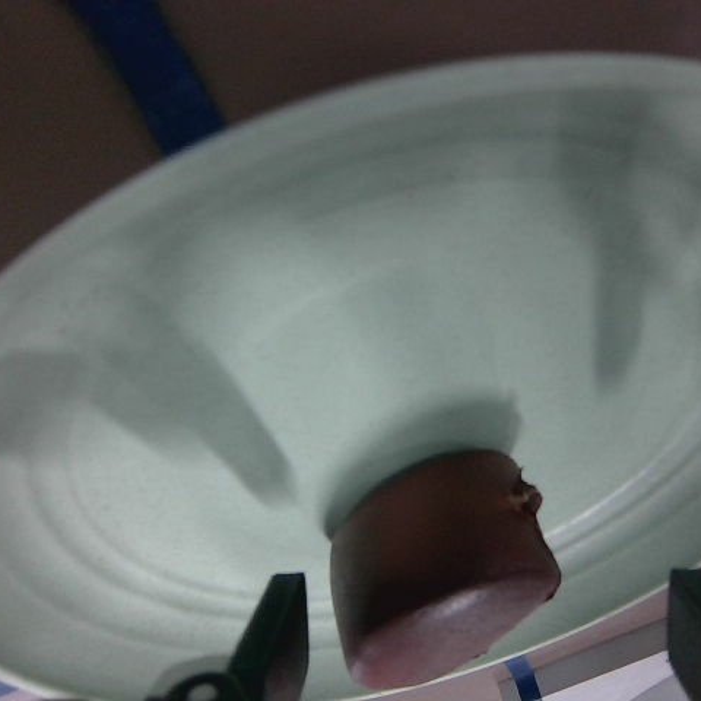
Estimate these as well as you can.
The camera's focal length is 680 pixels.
> What's the spacing between the jaw tips and the plate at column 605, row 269, in cm?
8
